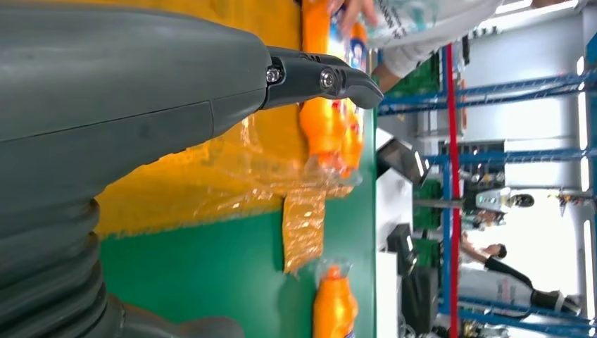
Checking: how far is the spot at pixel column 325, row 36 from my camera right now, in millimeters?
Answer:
440 mm.
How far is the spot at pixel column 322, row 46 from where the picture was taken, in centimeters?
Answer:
Approximately 43.8 cm.
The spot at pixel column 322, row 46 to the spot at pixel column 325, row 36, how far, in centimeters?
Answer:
The distance is about 1.7 cm.
